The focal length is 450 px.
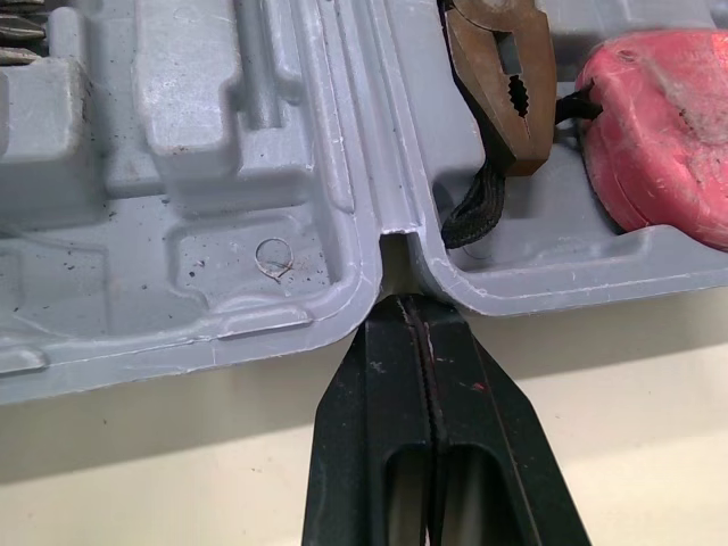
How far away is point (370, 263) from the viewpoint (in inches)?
3.16

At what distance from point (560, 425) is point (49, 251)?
0.115 meters

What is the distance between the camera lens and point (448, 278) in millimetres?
82

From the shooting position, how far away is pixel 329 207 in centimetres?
8.6

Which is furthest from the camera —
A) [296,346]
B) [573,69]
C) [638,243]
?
[573,69]

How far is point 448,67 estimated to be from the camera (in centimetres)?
10.1

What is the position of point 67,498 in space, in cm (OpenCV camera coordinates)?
(-5.7, 4.4, 8.5)

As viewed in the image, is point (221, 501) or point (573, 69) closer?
point (221, 501)

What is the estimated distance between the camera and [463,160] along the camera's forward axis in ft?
0.312

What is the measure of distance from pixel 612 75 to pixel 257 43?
0.085m

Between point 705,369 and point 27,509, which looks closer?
point 27,509

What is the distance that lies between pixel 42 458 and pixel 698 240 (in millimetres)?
144

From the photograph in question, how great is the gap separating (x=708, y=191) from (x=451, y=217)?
0.057 meters

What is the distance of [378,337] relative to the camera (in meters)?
0.078

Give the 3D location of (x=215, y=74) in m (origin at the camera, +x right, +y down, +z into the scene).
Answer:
(-0.031, -0.041, 0.092)

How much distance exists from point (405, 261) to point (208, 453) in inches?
2.22

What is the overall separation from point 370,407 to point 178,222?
0.197 feet

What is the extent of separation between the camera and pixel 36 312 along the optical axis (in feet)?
0.279

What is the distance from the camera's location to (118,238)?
0.301 ft

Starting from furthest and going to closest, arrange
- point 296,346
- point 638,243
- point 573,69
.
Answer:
point 573,69 > point 638,243 > point 296,346

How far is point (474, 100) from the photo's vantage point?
10.0 centimetres

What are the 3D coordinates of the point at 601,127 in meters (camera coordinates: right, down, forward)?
(0.057, -0.035, 0.107)
